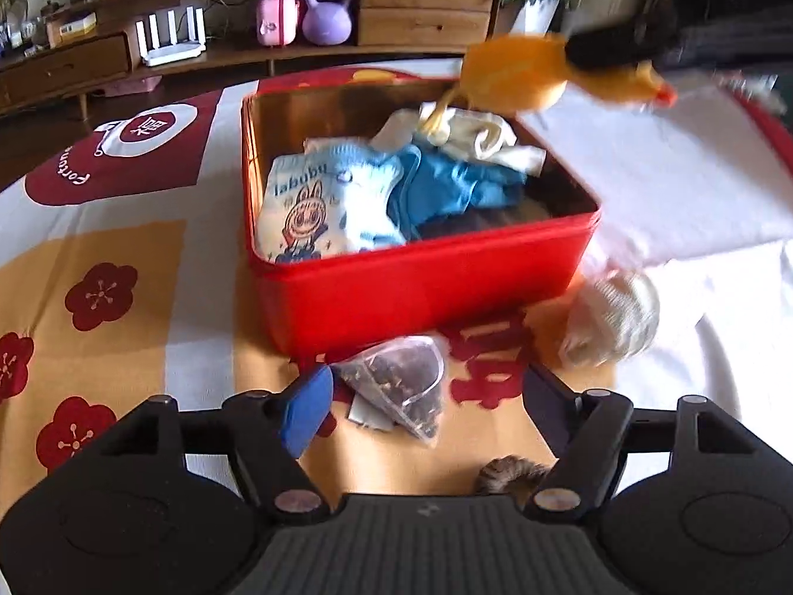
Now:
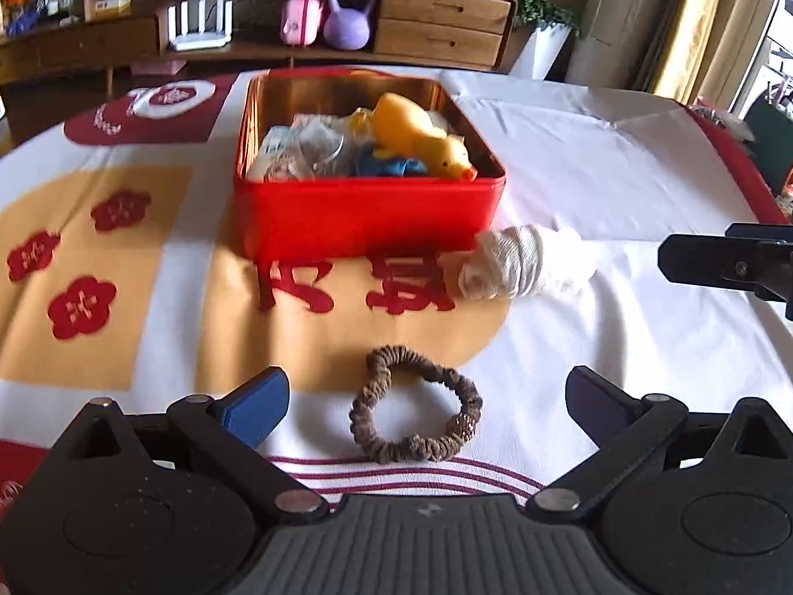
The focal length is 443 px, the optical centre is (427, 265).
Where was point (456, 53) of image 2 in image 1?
[444, 37]
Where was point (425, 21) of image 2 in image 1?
[409, 7]
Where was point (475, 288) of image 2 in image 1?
[581, 356]
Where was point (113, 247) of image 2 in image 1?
[100, 352]
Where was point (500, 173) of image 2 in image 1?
[593, 206]
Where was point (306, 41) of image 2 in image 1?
[285, 40]
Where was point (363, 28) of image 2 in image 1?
[344, 20]
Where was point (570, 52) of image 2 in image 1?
[559, 24]
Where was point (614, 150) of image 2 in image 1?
[657, 138]
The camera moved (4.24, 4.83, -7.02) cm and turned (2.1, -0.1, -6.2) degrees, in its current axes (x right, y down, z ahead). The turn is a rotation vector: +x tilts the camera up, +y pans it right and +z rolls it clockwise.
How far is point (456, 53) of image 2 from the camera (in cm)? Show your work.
Same point in image 1: (444, 37)
Lens distortion: too large to triangulate
Depth: about 158.8 cm
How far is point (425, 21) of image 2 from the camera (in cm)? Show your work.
Same point in image 1: (409, 7)
Lens distortion: too large to triangulate
Depth: about 147.3 cm
